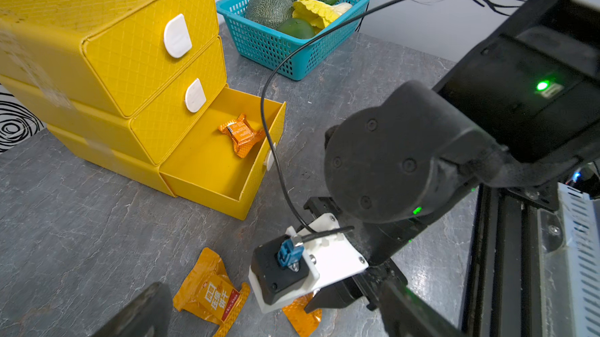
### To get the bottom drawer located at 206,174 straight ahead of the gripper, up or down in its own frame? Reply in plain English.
In the gripper's frame, the vertical direction toward the bottom drawer located at 206,174 is down.

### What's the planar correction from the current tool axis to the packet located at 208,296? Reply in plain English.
Correction is 7.6 centimeters to the left and 15.5 centimeters down.

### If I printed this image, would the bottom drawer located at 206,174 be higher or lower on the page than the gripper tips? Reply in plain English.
In the image, the bottom drawer located at 206,174 appears higher than the gripper tips.

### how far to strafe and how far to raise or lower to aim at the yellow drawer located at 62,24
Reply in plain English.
17.7 centimeters to the left and 10.0 centimeters up should do it.

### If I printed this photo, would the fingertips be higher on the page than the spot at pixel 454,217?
No.

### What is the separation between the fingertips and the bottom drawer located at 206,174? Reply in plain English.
It measures 29.5 centimeters.

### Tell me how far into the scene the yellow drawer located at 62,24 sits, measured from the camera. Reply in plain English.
Looks like 18.8 centimeters.

